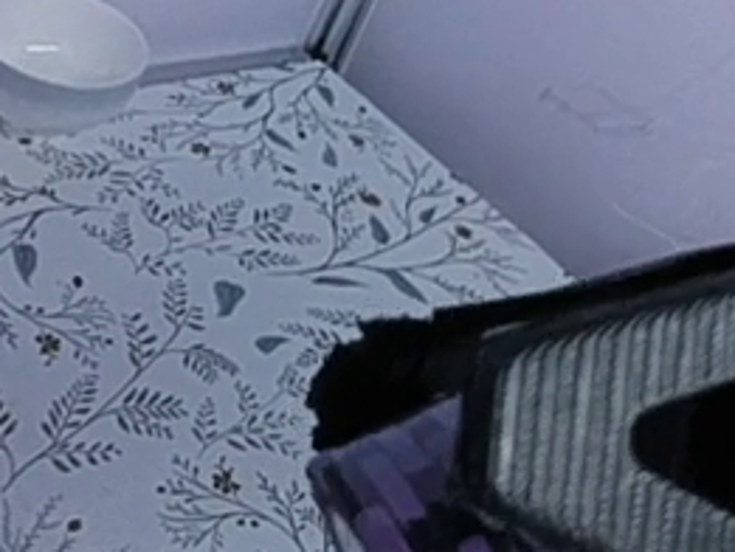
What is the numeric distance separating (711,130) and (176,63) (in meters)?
0.420

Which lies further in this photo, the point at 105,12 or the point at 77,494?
the point at 105,12

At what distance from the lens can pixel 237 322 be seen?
1.765ft

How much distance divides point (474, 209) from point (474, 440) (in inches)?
25.97

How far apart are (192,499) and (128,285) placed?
14.1 cm

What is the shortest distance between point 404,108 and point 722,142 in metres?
0.298

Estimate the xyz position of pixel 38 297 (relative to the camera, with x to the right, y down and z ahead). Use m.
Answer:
(-0.175, 0.012, 0.490)

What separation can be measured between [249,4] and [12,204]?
1.041 feet

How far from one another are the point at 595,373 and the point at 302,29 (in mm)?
796

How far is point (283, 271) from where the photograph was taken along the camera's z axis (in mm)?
588

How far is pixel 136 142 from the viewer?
2.055 ft

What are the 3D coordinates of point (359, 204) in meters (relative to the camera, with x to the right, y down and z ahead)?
(-0.006, -0.050, 0.675)

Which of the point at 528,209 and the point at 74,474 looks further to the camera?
the point at 528,209

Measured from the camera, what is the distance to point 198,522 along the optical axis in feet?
1.403

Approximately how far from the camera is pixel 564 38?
2.433 feet

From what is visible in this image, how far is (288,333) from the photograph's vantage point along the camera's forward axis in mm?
547

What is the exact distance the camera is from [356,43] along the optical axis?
87.4cm

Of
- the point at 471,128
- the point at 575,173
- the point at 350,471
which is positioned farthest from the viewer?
the point at 471,128

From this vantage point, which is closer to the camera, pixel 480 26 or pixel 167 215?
pixel 167 215

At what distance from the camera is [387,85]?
86.4 centimetres

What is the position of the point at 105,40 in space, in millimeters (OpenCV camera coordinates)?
(-175, -153, 607)

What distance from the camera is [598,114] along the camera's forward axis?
0.741 meters

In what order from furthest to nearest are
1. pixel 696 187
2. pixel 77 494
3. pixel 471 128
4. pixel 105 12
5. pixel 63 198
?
pixel 471 128 > pixel 696 187 > pixel 105 12 > pixel 63 198 > pixel 77 494
